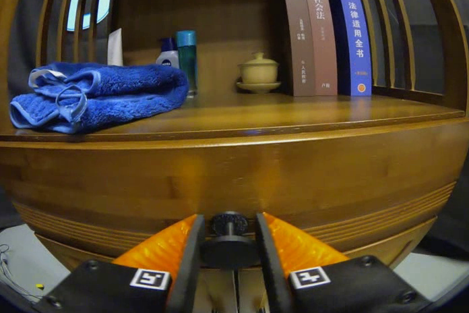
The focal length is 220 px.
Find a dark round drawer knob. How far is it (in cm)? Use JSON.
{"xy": [228, 225], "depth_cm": 12.0}
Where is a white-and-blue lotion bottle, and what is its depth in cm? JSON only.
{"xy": [168, 54], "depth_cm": 40.0}
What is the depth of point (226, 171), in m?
0.12
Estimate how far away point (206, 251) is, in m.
0.10
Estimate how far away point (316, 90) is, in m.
0.31
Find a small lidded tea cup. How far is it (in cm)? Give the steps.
Location: (258, 70)
Endpoints: (240, 72), (277, 72)
Size in pixels = 277 - 240 = 37 px
Real size ~ 6.7 cm
Depth = focal length * real size / size in pixels = 220 * 6.7 / 37 = 39.8 cm
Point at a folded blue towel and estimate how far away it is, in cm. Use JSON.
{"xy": [98, 95], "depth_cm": 16.0}
